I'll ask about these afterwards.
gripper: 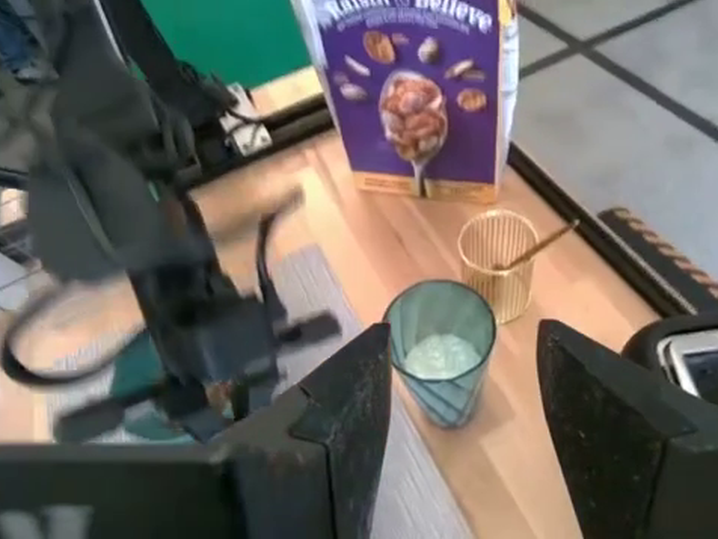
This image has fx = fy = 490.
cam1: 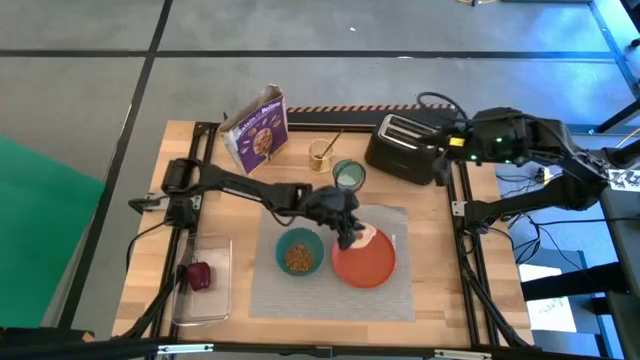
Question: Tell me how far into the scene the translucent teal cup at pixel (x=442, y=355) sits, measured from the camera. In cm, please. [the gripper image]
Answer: Roughly 45.5 centimetres from the viewpoint.

